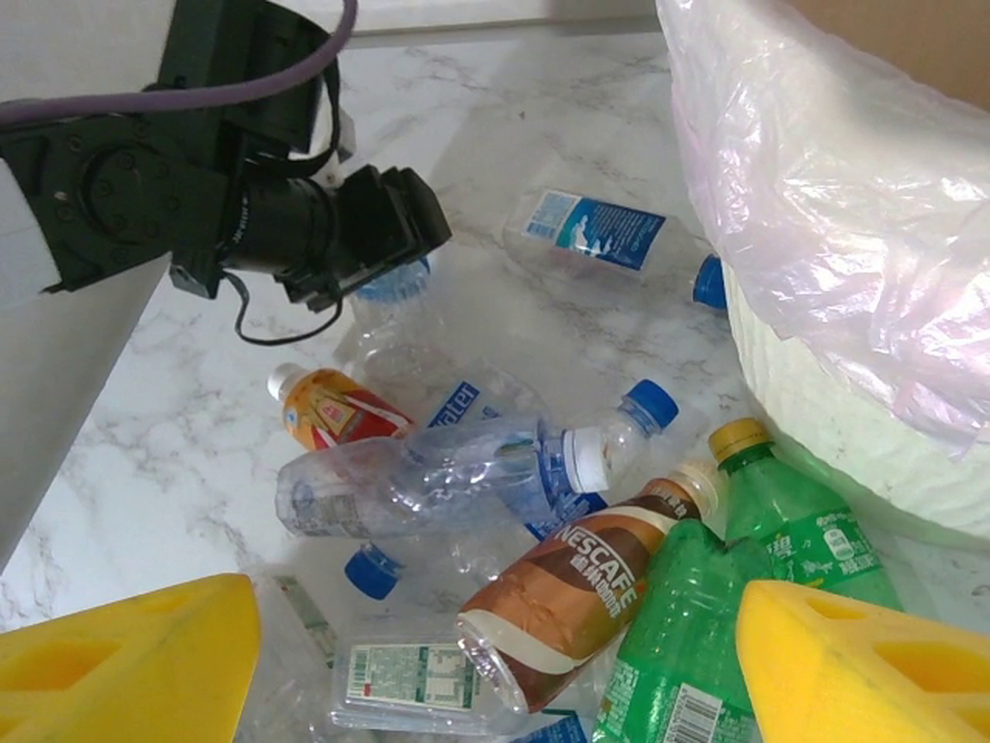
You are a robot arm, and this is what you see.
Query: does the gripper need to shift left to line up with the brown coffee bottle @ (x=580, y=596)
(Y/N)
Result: N
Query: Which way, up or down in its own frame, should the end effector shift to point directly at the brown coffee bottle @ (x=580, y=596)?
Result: To aim directly at the brown coffee bottle @ (x=580, y=596), the end effector must shift, in its own frame, down.
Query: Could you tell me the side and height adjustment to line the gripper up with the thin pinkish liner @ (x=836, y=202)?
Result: Correction is 5.7 cm to the right and 5.6 cm up.
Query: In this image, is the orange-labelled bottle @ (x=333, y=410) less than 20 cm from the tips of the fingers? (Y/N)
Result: N
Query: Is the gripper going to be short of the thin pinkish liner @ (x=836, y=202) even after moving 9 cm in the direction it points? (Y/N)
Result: N
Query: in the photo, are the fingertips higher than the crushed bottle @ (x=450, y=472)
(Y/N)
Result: N.
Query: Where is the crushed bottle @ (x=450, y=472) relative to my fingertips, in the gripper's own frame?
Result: The hand-frame displacement from the fingertips to the crushed bottle @ (x=450, y=472) is 2.5 cm to the left, 10.0 cm down and 18.9 cm forward.
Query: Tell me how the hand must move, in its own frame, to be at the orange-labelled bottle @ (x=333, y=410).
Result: Measured from the fingertips in the gripper frame, the orange-labelled bottle @ (x=333, y=410) lies 11.1 cm to the left, 11.7 cm down and 28.7 cm forward.
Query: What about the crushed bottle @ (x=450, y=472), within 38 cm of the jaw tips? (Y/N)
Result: Y
